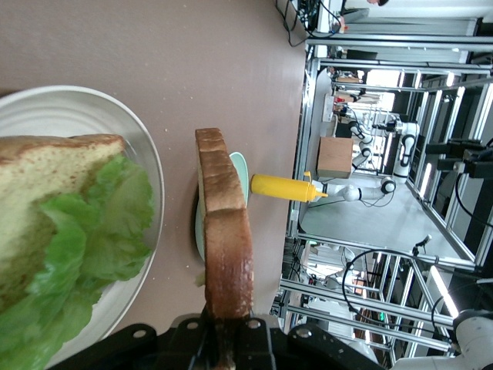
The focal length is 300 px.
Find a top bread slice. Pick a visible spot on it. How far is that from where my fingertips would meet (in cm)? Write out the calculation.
Where the fingertips would meet: at (230, 301), depth: about 16.4 cm
Top bread slice: at (223, 207), depth: about 13.2 cm
Forward = object depth - fingertip depth = 13.2 - 16.4 = -3.2 cm
Right of the fingertips: about -0.1 cm
Down from the fingertips: about -5.4 cm
Distance = sqrt(forward^2 + right^2 + down^2) = sqrt((-3.2)^2 + (-0.1)^2 + (-5.4)^2) = 6.3 cm
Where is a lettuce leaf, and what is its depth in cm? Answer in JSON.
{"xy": [96, 250], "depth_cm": 21.1}
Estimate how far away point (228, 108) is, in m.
0.520
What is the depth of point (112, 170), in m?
0.223
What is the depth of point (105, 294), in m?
0.264
